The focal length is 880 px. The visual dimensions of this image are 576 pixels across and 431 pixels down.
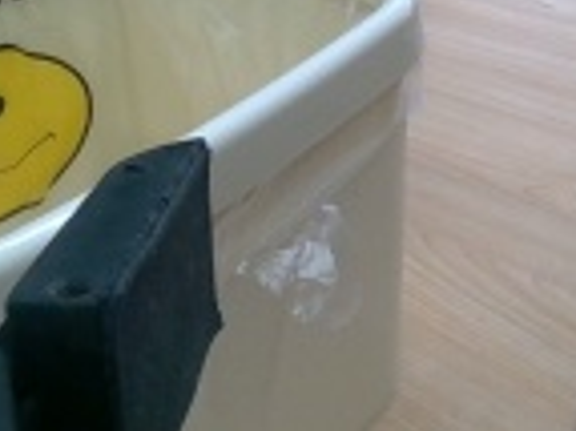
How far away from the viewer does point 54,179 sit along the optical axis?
13.28 inches

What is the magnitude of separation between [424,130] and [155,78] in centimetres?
15.4

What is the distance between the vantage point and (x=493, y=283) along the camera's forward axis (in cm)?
34.5

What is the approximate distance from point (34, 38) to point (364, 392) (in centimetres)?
16.6

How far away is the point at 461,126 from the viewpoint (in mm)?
432

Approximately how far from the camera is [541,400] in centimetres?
29.9

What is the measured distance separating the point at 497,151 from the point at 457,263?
8.2 centimetres

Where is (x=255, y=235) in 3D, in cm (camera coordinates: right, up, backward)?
(-0.7, -0.4, -20.4)

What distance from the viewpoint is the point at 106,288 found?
72 mm

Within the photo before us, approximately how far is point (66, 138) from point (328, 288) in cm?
14.1

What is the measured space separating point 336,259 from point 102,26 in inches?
5.74

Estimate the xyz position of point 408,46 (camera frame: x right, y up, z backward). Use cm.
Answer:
(3.1, 4.3, -21.9)

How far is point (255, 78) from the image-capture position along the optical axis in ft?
0.956

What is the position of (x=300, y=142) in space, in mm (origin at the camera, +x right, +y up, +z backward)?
(3, 17, -198)

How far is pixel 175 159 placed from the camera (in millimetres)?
97

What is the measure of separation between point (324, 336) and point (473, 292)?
11.1 centimetres

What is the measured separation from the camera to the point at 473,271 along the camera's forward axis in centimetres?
35.1

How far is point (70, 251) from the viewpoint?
7.9 cm
